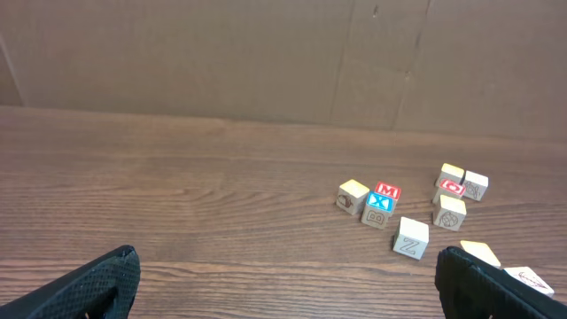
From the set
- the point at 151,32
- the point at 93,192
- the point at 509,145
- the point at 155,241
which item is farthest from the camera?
the point at 509,145

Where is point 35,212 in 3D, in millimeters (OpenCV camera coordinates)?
(-290, 61, 332)

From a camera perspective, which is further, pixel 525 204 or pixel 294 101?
pixel 294 101

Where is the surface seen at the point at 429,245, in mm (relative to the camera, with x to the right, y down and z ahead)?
(175, 103, 346)

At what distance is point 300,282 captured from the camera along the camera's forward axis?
286mm

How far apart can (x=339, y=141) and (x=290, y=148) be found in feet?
0.36

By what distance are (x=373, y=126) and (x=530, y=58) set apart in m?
0.34

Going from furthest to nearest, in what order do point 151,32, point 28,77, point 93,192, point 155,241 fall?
point 28,77 → point 151,32 → point 93,192 → point 155,241

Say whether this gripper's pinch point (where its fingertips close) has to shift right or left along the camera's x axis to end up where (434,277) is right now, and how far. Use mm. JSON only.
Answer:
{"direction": "right", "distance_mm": 48}

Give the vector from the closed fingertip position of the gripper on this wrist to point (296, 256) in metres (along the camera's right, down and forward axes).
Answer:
(0.014, 0.071, 0.219)

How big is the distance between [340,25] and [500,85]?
381mm

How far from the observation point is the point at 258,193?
40.3 cm

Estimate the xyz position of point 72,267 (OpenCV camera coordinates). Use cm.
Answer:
(-20.5, 10.3, 27.5)

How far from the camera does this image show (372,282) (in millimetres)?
293

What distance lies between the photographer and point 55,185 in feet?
1.23

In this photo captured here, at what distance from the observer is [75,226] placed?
0.32 metres

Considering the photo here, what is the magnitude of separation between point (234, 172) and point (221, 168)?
0.073 feet

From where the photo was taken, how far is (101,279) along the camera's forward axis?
2.82 inches

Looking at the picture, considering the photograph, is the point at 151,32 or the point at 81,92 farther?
the point at 81,92

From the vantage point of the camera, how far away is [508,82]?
2.020 ft

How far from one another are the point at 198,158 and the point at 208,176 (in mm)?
57

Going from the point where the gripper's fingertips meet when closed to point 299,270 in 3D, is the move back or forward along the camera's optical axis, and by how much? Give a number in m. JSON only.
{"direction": "forward", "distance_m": 0.203}

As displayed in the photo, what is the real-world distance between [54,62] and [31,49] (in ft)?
0.14

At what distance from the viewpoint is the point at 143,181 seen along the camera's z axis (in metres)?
0.40

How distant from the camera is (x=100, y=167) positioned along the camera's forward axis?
42.2 centimetres

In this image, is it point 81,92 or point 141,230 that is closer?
point 141,230

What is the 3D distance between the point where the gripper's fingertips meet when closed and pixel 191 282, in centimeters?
21.6
